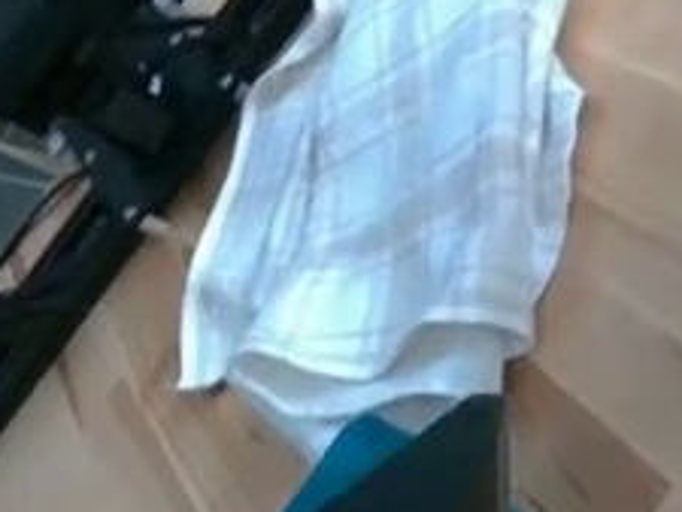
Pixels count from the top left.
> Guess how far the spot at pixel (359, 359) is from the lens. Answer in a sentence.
Seen from the camera, the spot at pixel (359, 359) lies at a depth of 44.9 cm.
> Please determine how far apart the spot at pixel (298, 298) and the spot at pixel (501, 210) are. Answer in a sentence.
The distance from the spot at pixel (298, 298) to the spot at pixel (501, 210) is 11.4 cm.
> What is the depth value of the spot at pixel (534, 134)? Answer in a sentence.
The spot at pixel (534, 134) sits 45.0 cm from the camera.
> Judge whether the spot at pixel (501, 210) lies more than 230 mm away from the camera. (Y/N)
Y
